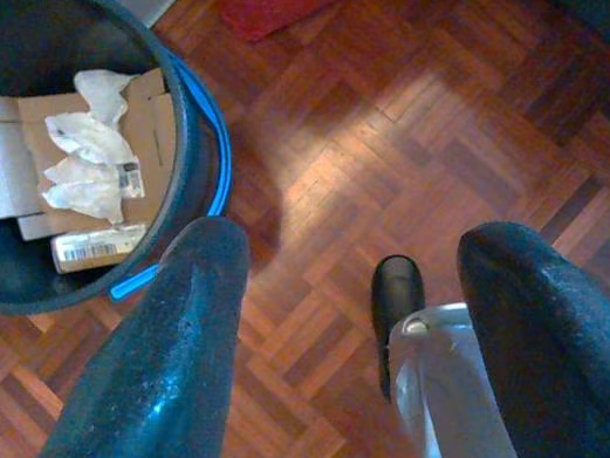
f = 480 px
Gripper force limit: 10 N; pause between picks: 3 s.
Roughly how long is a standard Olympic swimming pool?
A standard Olympic swimming pool is 50 metres long.

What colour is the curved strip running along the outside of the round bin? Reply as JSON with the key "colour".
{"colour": "blue"}

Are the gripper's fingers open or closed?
They are open.

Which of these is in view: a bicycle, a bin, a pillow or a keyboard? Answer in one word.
Bin

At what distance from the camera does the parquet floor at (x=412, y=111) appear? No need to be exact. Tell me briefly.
The parquet floor at (x=412, y=111) sits 64 cm from the camera.

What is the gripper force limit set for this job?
10 N

